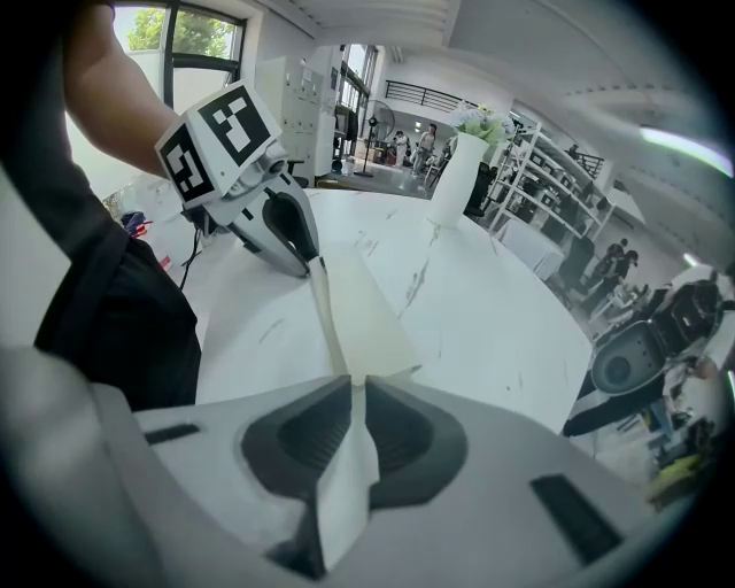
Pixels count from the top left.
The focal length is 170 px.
Estimate the true distance between the point at x=430, y=245 and the case at x=355, y=304.
1) 53.7 cm 2) 5.7 cm 3) 25.4 cm 4) 12.0 cm
Answer:
3)
What's the spatial distance between the point at x=293, y=291 and the point at x=467, y=357?
1) 21.0 cm 2) 13.3 cm 3) 53.0 cm 4) 33.4 cm
Answer:
1)
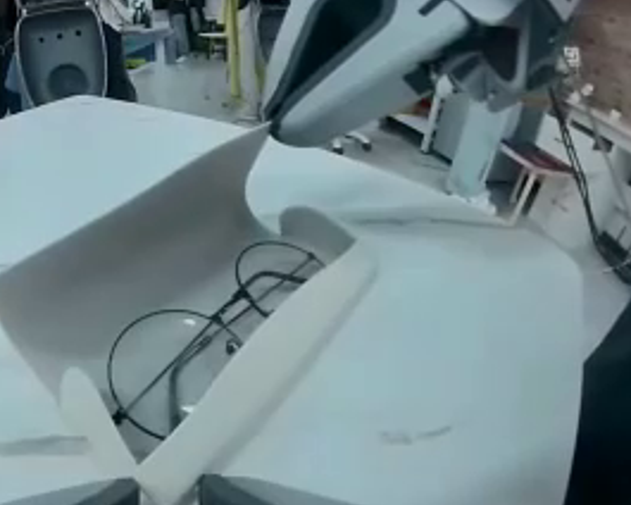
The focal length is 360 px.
Estimate the true distance between the point at x=420, y=425 and the point at x=470, y=196.
1) 233.0 cm 2) 477.7 cm 3) 2007.2 cm 4) 979.2 cm
Answer:
1)
What's the spatial distance between the point at x=436, y=315 and the point at x=289, y=363?
1) 19.1 cm 2) 2.0 cm 3) 9.0 cm 4) 4.3 cm
Answer:
3)
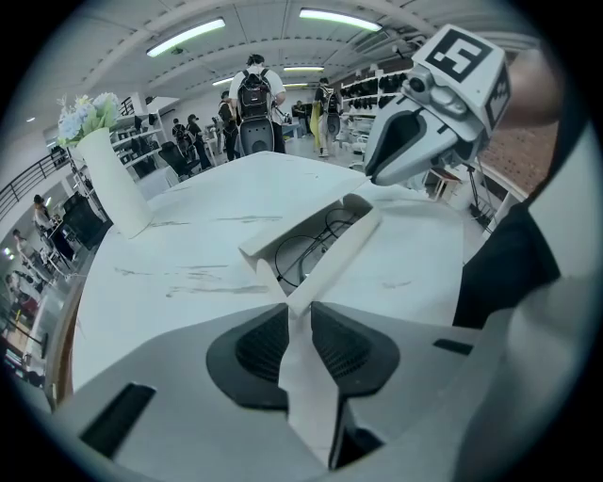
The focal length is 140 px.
Estimate the true distance between the point at x=300, y=271 and the point at x=351, y=168.
1) 143.0 cm 2) 279.3 cm 3) 73.2 cm 4) 545.6 cm
Answer:
2)
What's the spatial distance between the point at x=364, y=279 and the point at x=292, y=273?
1) 6.8 cm 2) 2.1 cm 3) 3.8 cm
Answer:
1)
